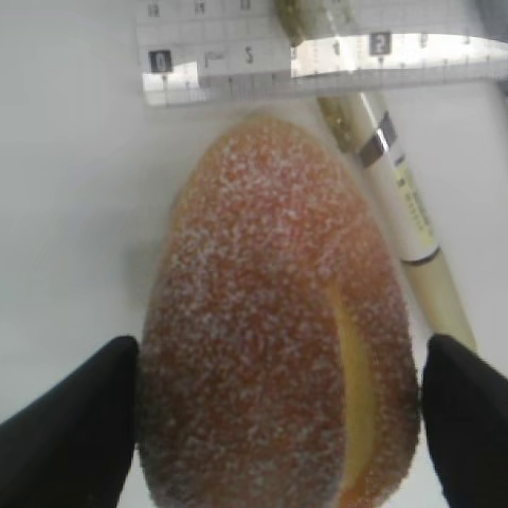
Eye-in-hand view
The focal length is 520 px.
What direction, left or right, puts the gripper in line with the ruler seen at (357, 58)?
right
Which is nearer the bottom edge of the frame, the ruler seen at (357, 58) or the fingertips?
the fingertips
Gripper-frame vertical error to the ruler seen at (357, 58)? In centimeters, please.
6.8 up
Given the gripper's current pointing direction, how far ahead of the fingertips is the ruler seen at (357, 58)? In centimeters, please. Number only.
2.8
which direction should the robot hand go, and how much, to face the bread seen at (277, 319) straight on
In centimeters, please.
0.1 to the left; 2.6 up
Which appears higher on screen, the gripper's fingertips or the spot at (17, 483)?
the gripper's fingertips
